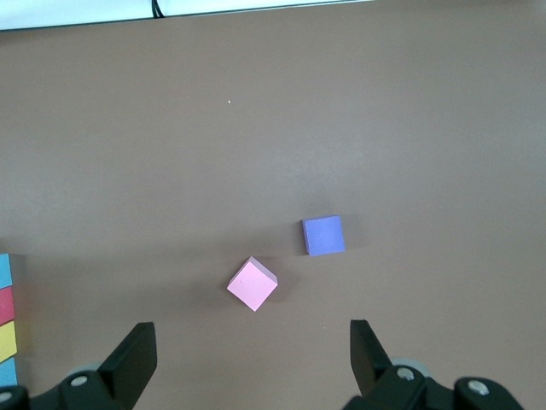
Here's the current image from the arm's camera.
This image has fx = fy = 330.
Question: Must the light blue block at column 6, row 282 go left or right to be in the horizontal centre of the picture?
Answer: right

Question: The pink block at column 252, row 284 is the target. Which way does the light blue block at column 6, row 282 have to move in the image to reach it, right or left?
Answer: right

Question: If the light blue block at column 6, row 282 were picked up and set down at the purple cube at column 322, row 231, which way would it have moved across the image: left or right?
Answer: right

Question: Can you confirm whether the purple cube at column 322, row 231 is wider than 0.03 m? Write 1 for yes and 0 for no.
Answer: 1

